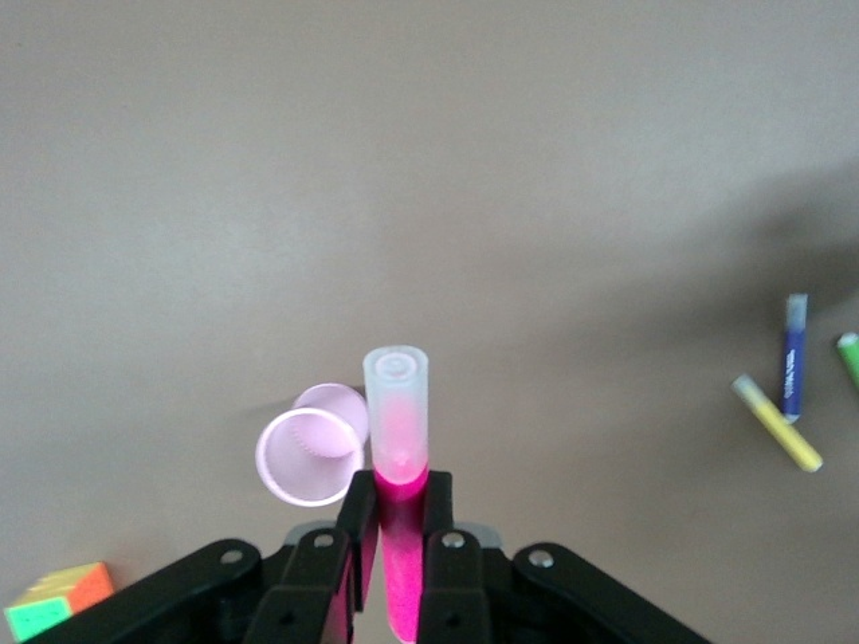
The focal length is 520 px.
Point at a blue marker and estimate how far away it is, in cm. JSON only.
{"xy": [797, 302], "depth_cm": 52.3}
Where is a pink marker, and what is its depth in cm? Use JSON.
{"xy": [395, 369], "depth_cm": 12.8}
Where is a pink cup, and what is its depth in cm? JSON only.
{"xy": [312, 446], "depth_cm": 54.2}
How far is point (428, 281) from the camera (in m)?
0.53
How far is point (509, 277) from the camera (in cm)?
52.5
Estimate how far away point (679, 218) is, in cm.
51.8
